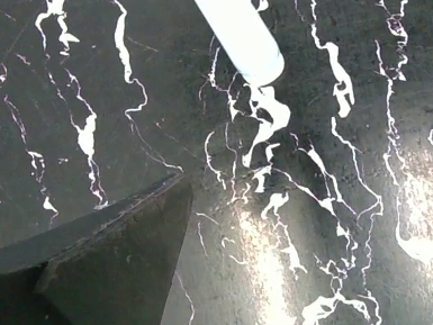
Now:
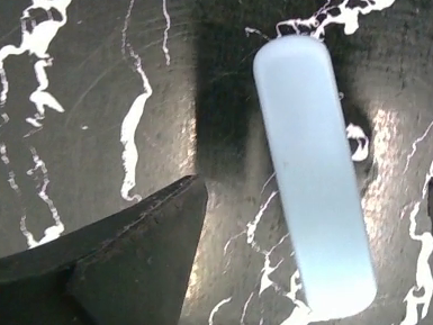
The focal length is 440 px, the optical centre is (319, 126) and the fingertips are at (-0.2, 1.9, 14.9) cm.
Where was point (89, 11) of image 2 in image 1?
out of view
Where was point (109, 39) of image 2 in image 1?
out of view
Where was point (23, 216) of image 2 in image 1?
[71, 116]
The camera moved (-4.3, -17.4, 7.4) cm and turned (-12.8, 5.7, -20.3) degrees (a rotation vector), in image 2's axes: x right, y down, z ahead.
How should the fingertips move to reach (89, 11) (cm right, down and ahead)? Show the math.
Match in image 1: out of view, so can't triangulate
Depth by eye ≈ 17.8 cm
Right of the camera = (x - centre x) × depth / focal length = (89 - 319) × 17.8 / 440 = -9.3 cm
Down from the camera = (y - centre y) × depth / focal length = (11 - 126) × 17.8 / 440 = -4.7 cm
From the fingertips = (right, down, depth) - fingertips = (-9.3, -4.7, 17.8) - (-0.2, 1.9, 14.9) = (-9.1, -6.6, 2.9) cm
Would the fingertips close on that exact spot? no
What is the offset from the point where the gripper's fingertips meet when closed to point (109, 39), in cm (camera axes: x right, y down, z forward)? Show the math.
Match in image 1: out of view, so can't triangulate
Depth by eye ≈ 18.1 cm
Right of the camera = (x - centre x) × depth / focal length = (109 - 319) × 18.1 / 440 = -8.6 cm
Down from the camera = (y - centre y) × depth / focal length = (39 - 126) × 18.1 / 440 = -3.6 cm
From the fingertips = (right, down, depth) - fingertips = (-8.6, -3.6, 18.1) - (-0.2, 1.9, 14.9) = (-8.4, -5.5, 3.2) cm
Would the fingertips close on that exact spot? no
